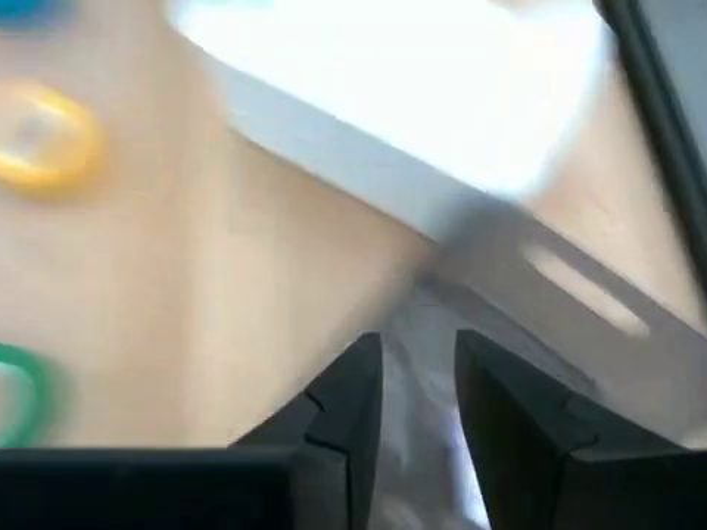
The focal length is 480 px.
distance camera to the spot at (8, 253) ... 27.6 centimetres
the spot at (533, 156) distance from lens ... 21.8 centimetres
the spot at (363, 361) camera distance ... 8.6 centimetres
camera depth of the spot at (421, 245) ... 28.6 centimetres
point-to-point distance the spot at (321, 230)–the spot at (533, 156) ... 12.7 centimetres
lens-to-spot at (321, 230) distance ... 28.7 centimetres
farther from lens, the spot at (560, 274) or the spot at (205, 281) ... The spot at (205, 281)
